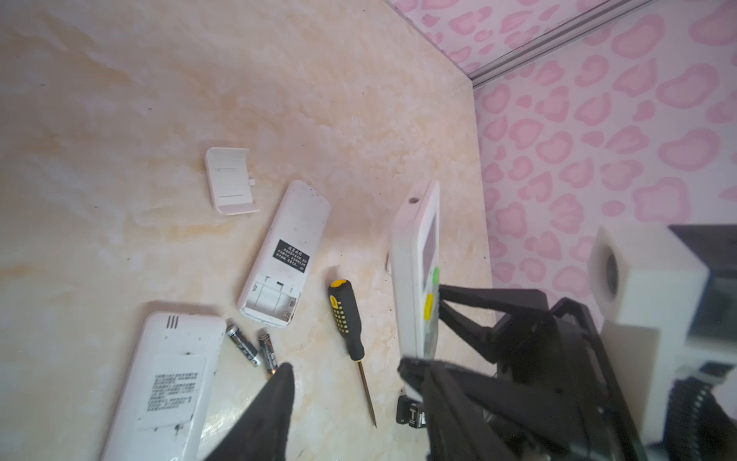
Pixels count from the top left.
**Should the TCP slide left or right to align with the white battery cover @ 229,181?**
left

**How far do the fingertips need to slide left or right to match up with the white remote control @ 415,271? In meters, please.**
0.028 m right

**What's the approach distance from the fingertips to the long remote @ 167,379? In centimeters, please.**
roughly 5.7 cm

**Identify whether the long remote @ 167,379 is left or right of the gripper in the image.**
left

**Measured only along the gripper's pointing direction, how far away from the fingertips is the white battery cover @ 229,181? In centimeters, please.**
roughly 16.7 cm

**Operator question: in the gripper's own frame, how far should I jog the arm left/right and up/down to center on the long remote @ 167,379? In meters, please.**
0.131 m left; 0.079 m down

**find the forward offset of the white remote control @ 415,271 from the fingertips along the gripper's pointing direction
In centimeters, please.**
roughly 3.7 cm

